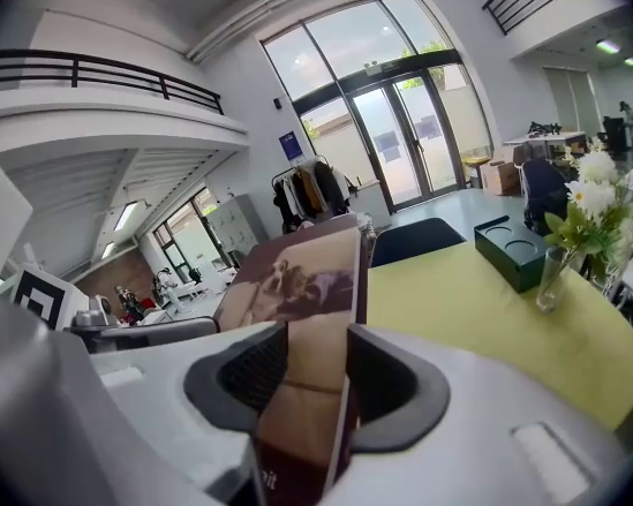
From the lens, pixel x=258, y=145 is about 2.79 m away.
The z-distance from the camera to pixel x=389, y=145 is 2.73 m.
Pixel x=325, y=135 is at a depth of 2.84 m.
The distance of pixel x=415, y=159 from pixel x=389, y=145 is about 0.57 m.
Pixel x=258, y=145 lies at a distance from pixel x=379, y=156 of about 2.27 m.
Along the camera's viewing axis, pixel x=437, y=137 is 2.45 m out.
